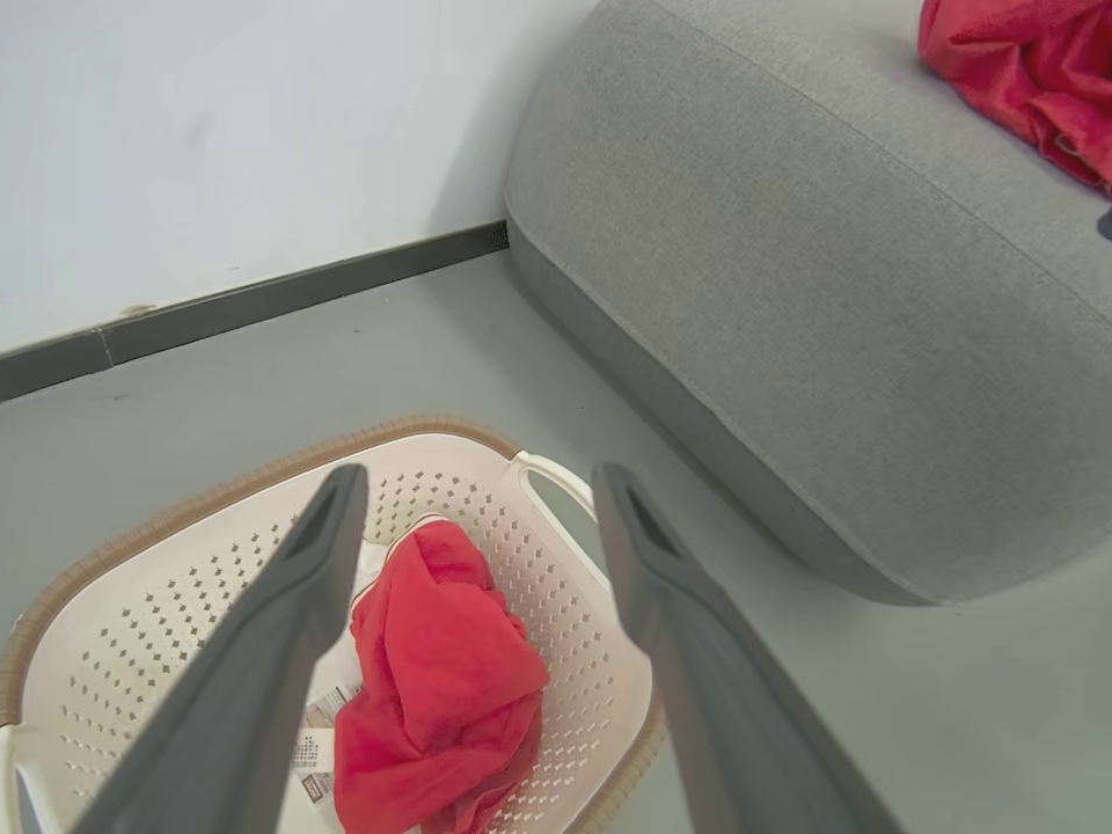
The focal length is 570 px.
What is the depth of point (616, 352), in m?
0.56
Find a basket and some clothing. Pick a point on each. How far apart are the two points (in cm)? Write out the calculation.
Basket: pixel (133, 614), depth ≈ 27.9 cm
Clothing: pixel (434, 682), depth ≈ 30.1 cm
Difference in the image plane ≈ 15.5 cm
Depth difference = 30.1 - 27.9 = 2.2 cm
Straight-line distance = √(difference in the image plane² + depth difference²) = √(15.5² + 2.2²) = 15.7 cm
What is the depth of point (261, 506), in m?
0.30
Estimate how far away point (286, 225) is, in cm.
50.0
